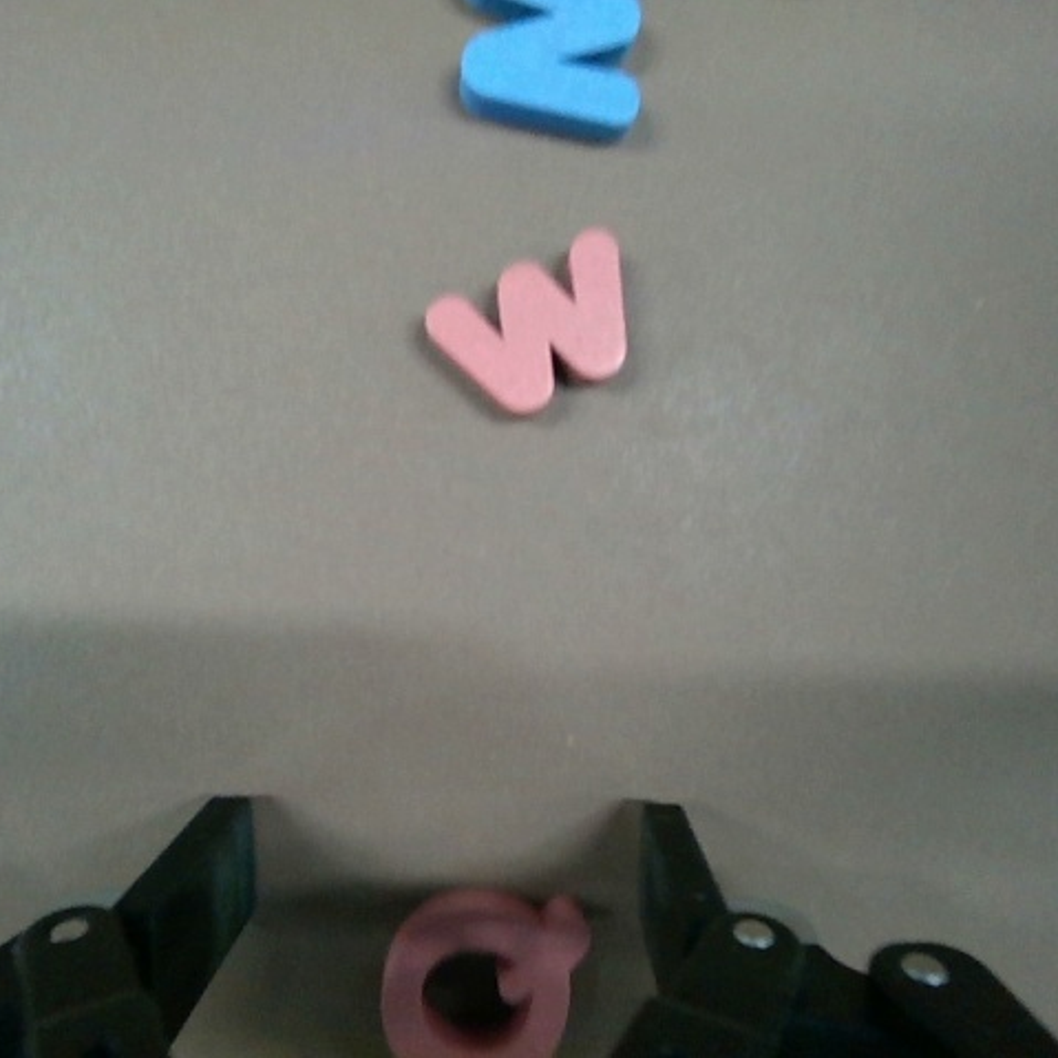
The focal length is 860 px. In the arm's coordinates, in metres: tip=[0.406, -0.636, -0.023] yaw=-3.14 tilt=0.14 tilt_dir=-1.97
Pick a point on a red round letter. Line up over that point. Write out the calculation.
Red round letter: pixel (484, 984)
Going straight down, the gripper lands at: (447, 861)
Offset right in the picture: about 0.006 m
Offset up in the picture: about -0.012 m
Picture right, in the arm's axes = (cos(yaw), sin(yaw)) = (cos(-3.14), sin(-3.14)) = (-1.000, -0.002)
Picture up, in the arm's axes = (-sin(yaw), cos(yaw)) = (0.002, -1.000)
Move = offset right * picture right + offset up * picture up = 0.006 * (-1.000, -0.002) + (-0.012) * (0.002, -1.000) = (-0.006, 0.012) m
Target = tip + move = (0.406, -0.636) + (-0.006, 0.012) = (0.400, -0.624) m
Length of the move = sqrt((-0.006)^2 + 0.012^2) = 0.013 m
Lined up before the move (within 0.02 m)? 0.013 < 0.02, so yes
